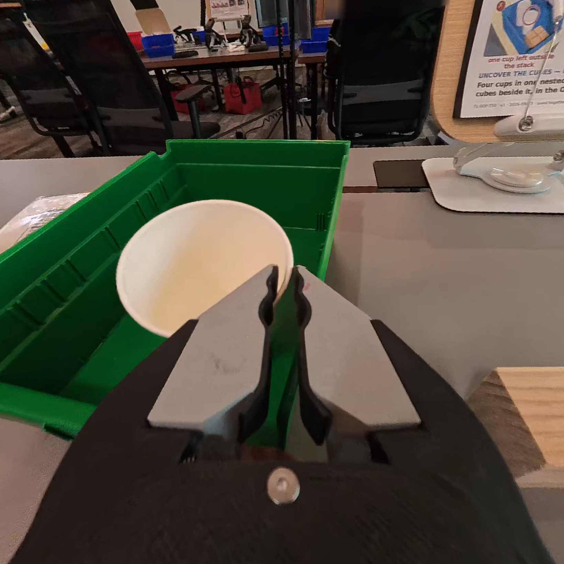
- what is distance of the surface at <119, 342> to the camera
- About 25.3 cm
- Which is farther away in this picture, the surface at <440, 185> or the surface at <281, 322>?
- The surface at <440, 185>
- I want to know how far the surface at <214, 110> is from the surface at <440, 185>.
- About 433.1 cm
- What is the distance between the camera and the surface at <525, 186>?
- About 37.1 cm
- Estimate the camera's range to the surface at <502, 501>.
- About 4.9 cm
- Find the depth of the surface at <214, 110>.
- About 394.6 cm
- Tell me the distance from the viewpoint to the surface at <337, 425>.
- About 6.6 cm
